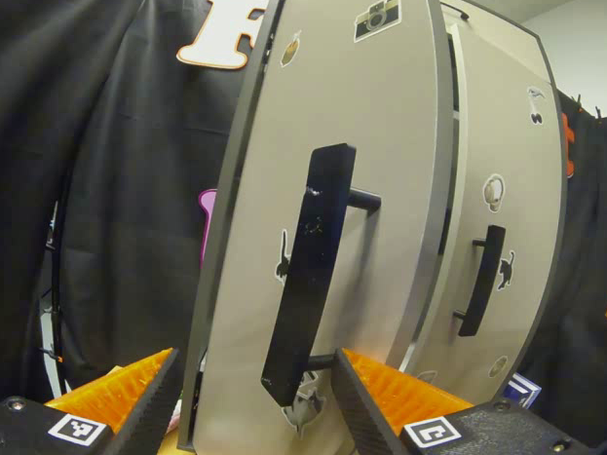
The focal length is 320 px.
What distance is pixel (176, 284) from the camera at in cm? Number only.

64.0

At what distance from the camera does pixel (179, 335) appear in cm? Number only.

64.8

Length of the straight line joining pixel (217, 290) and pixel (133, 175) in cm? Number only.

43.5

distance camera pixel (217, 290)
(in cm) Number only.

32.6

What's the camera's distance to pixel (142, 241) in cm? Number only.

61.9

